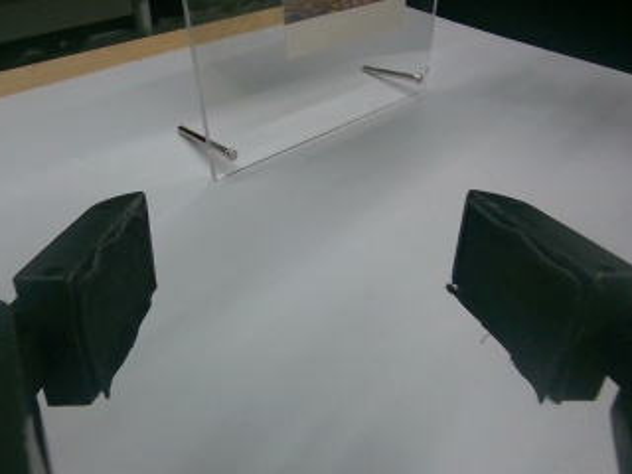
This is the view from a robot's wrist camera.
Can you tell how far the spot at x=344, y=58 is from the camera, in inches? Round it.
14 inches
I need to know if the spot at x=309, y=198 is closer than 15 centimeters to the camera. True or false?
false
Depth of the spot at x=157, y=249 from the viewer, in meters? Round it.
0.23 meters
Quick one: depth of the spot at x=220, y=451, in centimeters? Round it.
16 centimeters
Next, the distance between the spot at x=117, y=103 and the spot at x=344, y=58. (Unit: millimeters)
192 millimeters
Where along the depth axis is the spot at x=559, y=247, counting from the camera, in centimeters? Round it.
8 centimeters
